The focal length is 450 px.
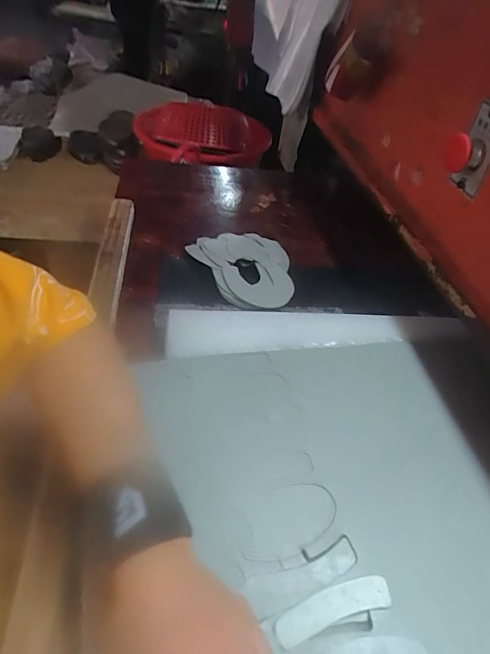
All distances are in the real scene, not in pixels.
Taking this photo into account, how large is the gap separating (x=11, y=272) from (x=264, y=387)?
253 mm

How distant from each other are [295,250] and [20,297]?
527mm

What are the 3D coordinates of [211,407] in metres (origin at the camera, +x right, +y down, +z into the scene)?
(-0.032, 0.076, 0.429)

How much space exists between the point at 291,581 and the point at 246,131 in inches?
47.40

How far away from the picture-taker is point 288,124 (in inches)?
39.45

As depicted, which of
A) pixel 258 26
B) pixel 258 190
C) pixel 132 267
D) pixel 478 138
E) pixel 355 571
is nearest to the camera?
pixel 355 571

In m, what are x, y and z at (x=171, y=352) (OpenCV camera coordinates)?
(-0.079, 0.027, 0.484)

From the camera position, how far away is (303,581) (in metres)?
0.321

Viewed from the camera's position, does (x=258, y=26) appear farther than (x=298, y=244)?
Yes

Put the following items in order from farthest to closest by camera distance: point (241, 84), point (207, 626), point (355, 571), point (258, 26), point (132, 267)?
point (241, 84) → point (258, 26) → point (132, 267) → point (355, 571) → point (207, 626)

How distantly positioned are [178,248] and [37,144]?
0.978m

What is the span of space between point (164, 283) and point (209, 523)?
1.244 feet

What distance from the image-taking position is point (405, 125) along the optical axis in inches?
24.81

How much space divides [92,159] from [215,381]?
3.864 ft

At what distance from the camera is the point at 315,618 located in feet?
0.992

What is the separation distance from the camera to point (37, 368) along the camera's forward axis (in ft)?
0.994

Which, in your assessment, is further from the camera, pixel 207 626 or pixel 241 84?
pixel 241 84

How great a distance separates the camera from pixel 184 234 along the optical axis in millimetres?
741

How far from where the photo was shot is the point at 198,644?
0.232 meters

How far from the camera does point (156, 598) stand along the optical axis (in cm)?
24.9

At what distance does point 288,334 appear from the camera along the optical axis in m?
0.522

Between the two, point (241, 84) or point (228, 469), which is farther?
point (241, 84)

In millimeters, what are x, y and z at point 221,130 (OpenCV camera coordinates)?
(-65, -537, 1234)
